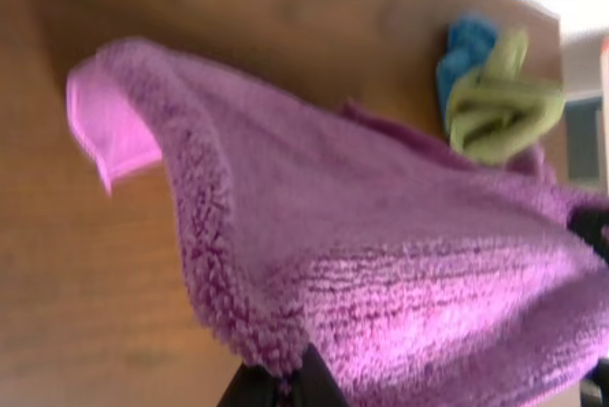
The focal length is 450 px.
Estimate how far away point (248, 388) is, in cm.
7.2
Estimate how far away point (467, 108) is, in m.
0.49
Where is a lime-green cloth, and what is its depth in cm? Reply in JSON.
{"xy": [504, 106], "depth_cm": 47.2}
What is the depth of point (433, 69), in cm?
51.5
